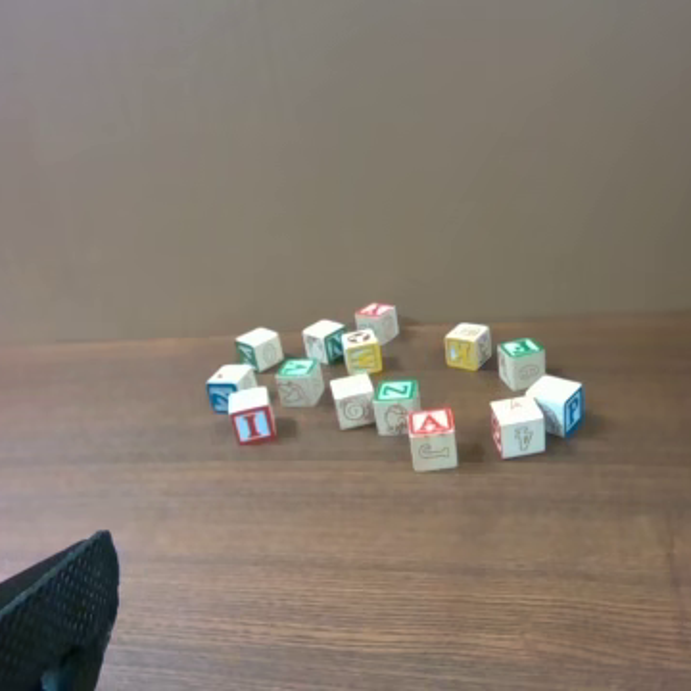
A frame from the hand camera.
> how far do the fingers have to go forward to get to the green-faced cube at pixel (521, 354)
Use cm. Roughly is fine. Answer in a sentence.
The approach-axis offset between the TCP and the green-faced cube at pixel (521, 354) is 38 centimetres.
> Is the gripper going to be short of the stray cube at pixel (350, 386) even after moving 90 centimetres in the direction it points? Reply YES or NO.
NO
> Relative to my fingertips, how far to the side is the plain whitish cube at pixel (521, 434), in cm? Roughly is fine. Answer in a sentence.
The lateral move that lines the hand up with the plain whitish cube at pixel (521, 434) is 7 centimetres right.
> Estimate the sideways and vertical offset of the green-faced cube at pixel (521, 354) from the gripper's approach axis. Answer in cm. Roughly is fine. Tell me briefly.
Move the gripper 8 centimetres right and 14 centimetres down.
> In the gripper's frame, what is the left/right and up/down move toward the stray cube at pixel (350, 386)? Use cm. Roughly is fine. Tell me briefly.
Move 5 centimetres left and 16 centimetres down.
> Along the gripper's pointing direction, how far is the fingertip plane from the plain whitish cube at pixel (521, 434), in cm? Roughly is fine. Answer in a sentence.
The fingertips would come level with the plain whitish cube at pixel (521, 434) after a forward move of 28 centimetres.
